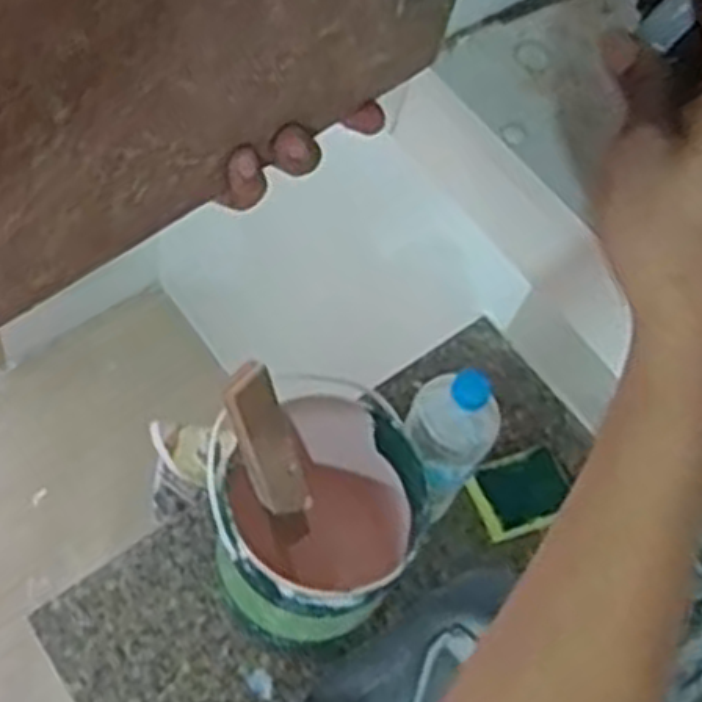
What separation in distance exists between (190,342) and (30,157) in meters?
1.706

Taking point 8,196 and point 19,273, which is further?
point 19,273

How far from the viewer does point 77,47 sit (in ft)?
1.005

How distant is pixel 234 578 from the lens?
3.118 ft

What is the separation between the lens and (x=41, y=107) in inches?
12.45

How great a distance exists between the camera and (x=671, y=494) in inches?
14.66

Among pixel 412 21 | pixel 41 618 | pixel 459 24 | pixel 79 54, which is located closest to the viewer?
pixel 79 54

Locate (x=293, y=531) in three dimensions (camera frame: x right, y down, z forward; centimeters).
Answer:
(-5.3, 15.8, 94.4)

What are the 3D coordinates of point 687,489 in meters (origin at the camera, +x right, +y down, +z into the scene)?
(0.113, 0.045, 0.373)

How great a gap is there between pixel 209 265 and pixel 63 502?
517mm

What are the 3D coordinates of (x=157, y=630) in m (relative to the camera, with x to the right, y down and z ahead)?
(-0.185, 0.263, 1.009)

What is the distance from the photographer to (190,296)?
1.987m

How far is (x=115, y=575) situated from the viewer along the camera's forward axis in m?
1.024

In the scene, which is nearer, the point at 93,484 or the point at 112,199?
the point at 112,199

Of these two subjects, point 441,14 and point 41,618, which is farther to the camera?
point 41,618

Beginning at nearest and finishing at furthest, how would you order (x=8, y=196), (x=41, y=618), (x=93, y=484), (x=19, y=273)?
(x=8, y=196), (x=19, y=273), (x=41, y=618), (x=93, y=484)

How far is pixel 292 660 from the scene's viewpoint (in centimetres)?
103.2

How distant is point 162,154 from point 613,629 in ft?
0.754

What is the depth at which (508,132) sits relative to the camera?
0.498 metres

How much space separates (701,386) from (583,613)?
0.087 metres

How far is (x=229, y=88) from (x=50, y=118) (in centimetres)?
8.1

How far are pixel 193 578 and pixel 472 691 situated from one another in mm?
679

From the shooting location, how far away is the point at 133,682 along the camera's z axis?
986 mm
